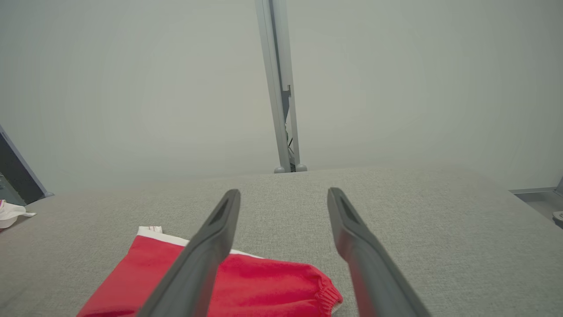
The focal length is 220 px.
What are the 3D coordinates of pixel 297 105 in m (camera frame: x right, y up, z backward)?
(0.050, 0.222, -0.665)

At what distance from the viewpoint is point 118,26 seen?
56.8 cm

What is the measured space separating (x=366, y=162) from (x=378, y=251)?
717mm

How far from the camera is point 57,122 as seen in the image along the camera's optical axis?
2.297ft

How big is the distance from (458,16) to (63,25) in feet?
3.465

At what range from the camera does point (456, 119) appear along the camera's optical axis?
2.118 feet

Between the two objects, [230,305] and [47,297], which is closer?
[230,305]

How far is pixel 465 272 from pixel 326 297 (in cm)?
15.6

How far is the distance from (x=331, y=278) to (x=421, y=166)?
1.066ft

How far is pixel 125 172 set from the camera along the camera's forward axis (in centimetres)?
79.3

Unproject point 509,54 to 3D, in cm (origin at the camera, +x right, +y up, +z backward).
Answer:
(61.9, 33.3, -54.6)

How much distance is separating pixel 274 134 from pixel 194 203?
1.307ft

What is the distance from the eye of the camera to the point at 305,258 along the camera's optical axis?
25.0 centimetres

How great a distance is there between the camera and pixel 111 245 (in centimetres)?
31.1

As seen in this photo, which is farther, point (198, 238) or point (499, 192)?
point (499, 192)

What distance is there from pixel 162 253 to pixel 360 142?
636 mm

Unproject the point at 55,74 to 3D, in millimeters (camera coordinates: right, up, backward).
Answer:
(-691, 315, -625)

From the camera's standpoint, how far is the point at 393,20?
1.758 ft

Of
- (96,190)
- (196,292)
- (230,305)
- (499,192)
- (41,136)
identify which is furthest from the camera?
(41,136)

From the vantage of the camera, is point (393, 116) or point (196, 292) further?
point (393, 116)

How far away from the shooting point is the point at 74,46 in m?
0.589

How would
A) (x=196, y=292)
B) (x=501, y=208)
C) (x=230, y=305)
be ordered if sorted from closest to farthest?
(x=196, y=292) < (x=230, y=305) < (x=501, y=208)

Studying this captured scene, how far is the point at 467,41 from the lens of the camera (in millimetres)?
542
